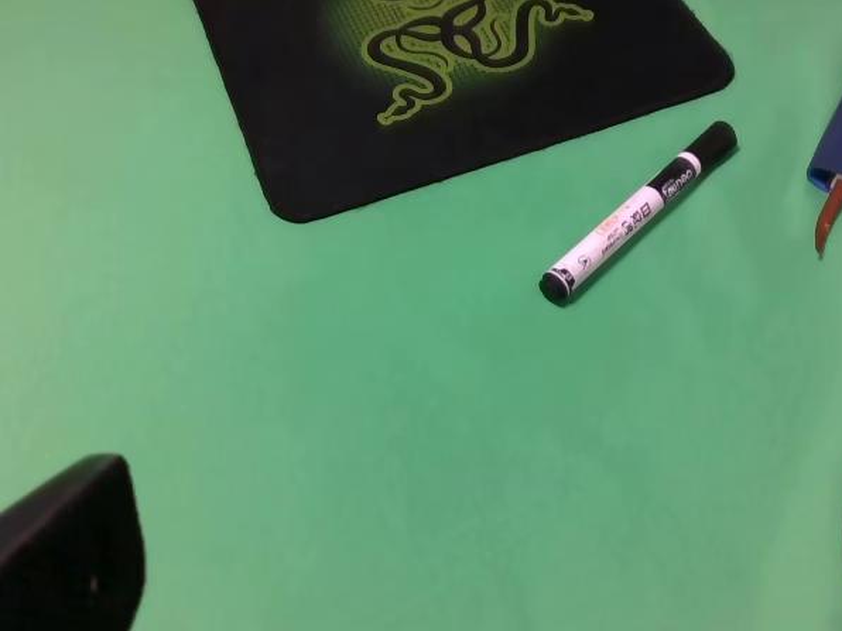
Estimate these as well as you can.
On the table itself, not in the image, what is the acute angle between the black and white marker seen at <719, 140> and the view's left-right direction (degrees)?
45
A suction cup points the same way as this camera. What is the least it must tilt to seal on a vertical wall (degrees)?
59
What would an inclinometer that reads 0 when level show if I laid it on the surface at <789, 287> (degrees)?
0
